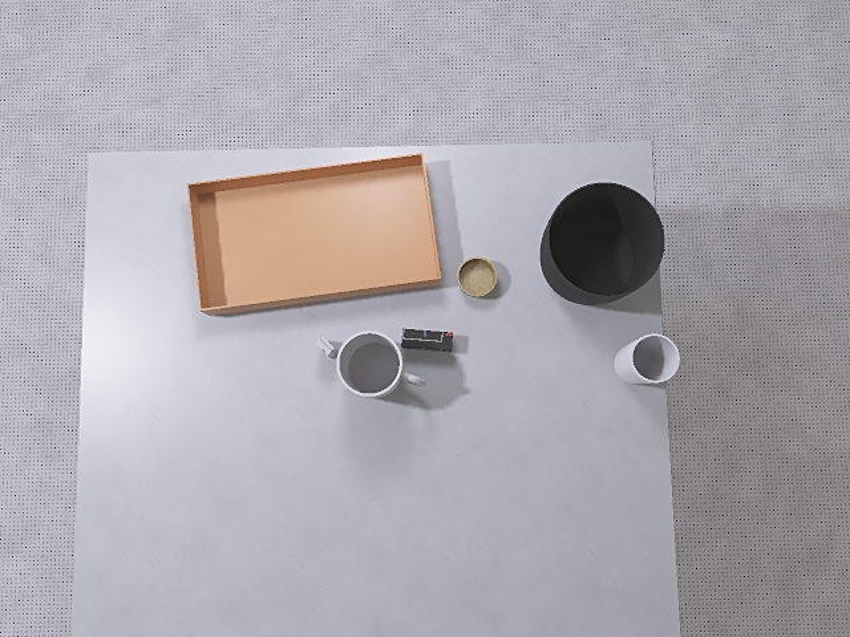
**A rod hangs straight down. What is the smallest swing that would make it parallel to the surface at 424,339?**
~90°

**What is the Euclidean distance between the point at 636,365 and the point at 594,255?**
~17 centimeters

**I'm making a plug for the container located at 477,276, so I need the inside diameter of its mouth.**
~5 centimeters

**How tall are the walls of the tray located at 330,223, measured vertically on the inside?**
~5 centimeters

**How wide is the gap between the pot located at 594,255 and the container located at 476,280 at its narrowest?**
~7 centimeters

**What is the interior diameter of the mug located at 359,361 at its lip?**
~8 centimeters

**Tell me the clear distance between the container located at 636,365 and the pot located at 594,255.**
~6 centimeters

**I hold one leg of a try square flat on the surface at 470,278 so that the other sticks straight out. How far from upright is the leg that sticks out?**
~0°

